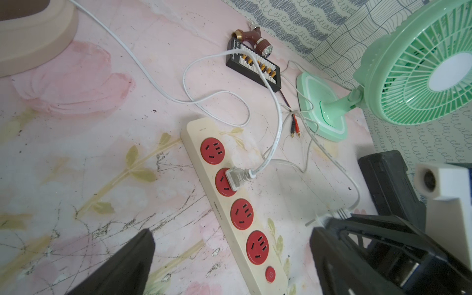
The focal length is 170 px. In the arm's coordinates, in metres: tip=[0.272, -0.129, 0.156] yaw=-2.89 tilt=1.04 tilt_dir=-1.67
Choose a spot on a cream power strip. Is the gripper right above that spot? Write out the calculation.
Cream power strip: pixel (256, 258)
Going straight down, the gripper lands at: (176, 235)
Gap right in the picture ≈ 0.099 m
Gap up in the picture ≈ -0.025 m
Picture right, in the arm's axes = (cos(yaw), sin(yaw)) = (cos(-2.89), sin(-2.89)) = (-0.969, -0.249)
Picture up, in the arm's axes = (-sin(yaw), cos(yaw)) = (0.249, -0.969)
Move = gap right · picture right + gap up · picture up = 0.099 · (-0.969, -0.249) + (-0.025) · (0.249, -0.969) = (-0.102, 0.000) m
New position = tip + move = (0.272, -0.129) + (-0.102, 0.000) = (0.170, -0.129) m
Distance to move = √((-0.102)² + 0.000²) = 0.102 m
Lined up (within 0.02 m)? 0.102 ≥ 0.02, so no
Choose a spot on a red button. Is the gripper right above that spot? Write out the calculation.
Red button: pixel (269, 272)
Going straight down, the gripper lands at: (176, 235)
Gap right in the picture ≈ 0.121 m
Gap up in the picture ≈ -0.040 m
Picture right, in the arm's axes = (cos(yaw), sin(yaw)) = (cos(-2.89), sin(-2.89)) = (-0.969, -0.249)
Picture up, in the arm's axes = (-sin(yaw), cos(yaw)) = (0.249, -0.969)
Move = gap right · picture right + gap up · picture up = 0.121 · (-0.969, -0.249) + (-0.040) · (0.249, -0.969) = (-0.127, 0.009) m
New position = tip + move = (0.272, -0.129) + (-0.127, 0.009) = (0.145, -0.120) m
Distance to move = √((-0.127)² + 0.009²) = 0.127 m
Lined up (within 0.02 m)? 0.127 ≥ 0.02, so no
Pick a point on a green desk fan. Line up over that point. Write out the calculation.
Green desk fan: pixel (413, 74)
Going straight down, the gripper lands at: (176, 235)
Gap right in the picture ≈ 0.321 m
Gap up in the picture ≈ 0.231 m
Picture right, in the arm's axes = (cos(yaw), sin(yaw)) = (cos(-2.89), sin(-2.89)) = (-0.969, -0.249)
Picture up, in the arm's axes = (-sin(yaw), cos(yaw)) = (0.249, -0.969)
Move = gap right · picture right + gap up · picture up = 0.321 · (-0.969, -0.249) + 0.231 · (0.249, -0.969) = (-0.254, -0.304) m
New position = tip + move = (0.272, -0.129) + (-0.254, -0.304) = (0.018, -0.433) m
Distance to move = √((-0.254)² + (-0.304)²) = 0.396 m
Lined up already (within 0.02 m)? 0.396 ≥ 0.02, so no
